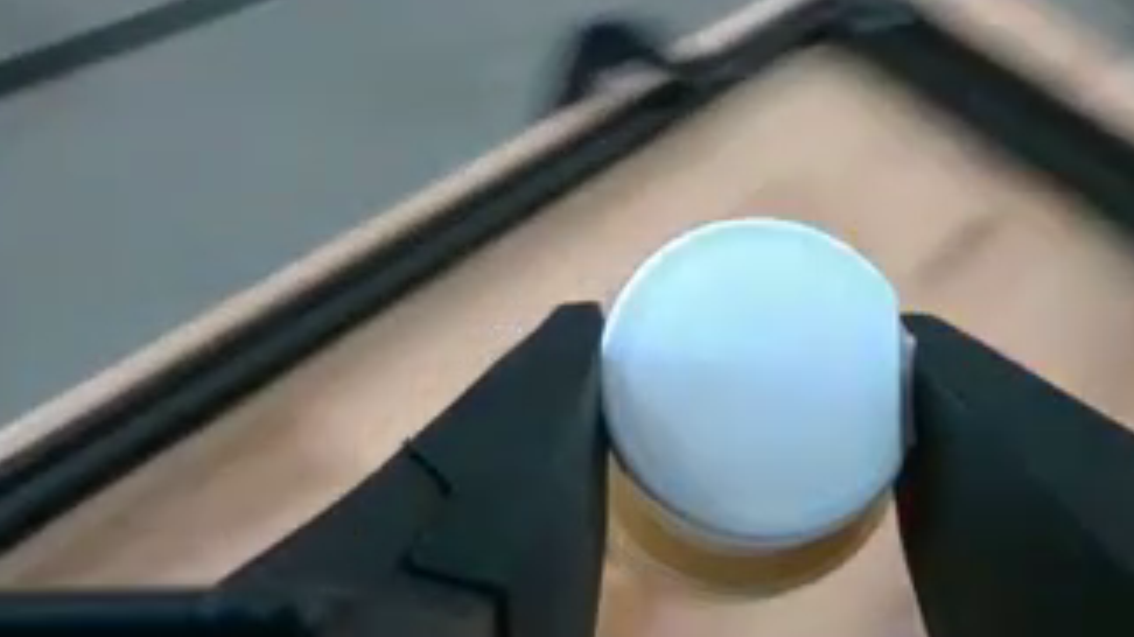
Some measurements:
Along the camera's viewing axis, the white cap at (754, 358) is 9 cm out.
